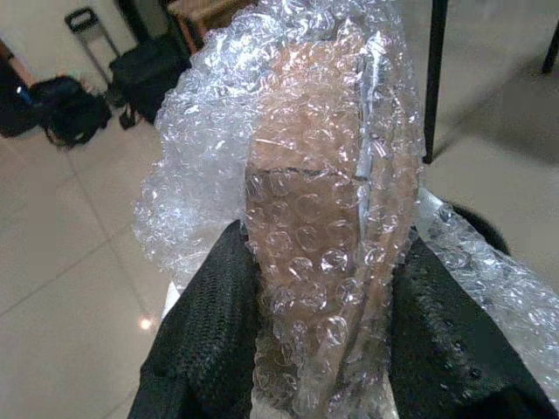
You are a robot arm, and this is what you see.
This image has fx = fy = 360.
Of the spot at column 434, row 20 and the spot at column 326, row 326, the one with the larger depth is the spot at column 434, row 20.
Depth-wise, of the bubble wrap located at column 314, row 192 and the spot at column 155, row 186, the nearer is the bubble wrap located at column 314, row 192.
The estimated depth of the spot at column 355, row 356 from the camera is 7.0 cm.
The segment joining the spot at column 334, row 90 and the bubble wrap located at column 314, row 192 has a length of 2.6 cm.
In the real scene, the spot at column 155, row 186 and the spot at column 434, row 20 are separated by 81.6 cm, point to point.
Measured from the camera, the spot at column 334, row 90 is 8.2 cm away.
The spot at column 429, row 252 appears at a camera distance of 7.0 cm.
